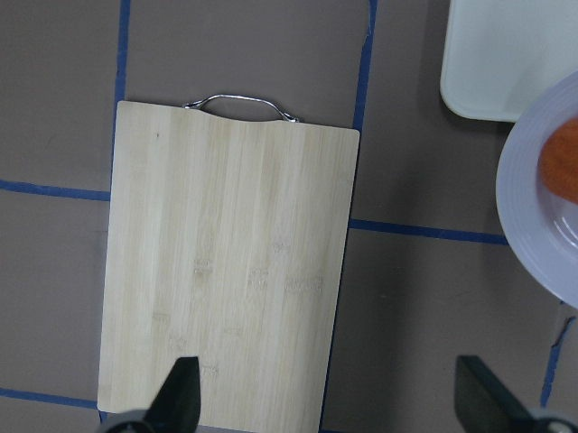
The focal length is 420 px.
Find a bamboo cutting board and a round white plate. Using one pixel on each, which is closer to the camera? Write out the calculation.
Bamboo cutting board: pixel (229, 209), depth ~ 42.5 cm
Round white plate: pixel (538, 220), depth ~ 36.0 cm
Comparison: 36.0 < 42.5
Closer: round white plate
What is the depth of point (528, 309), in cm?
43.8
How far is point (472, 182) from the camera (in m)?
0.427
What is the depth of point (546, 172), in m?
0.342
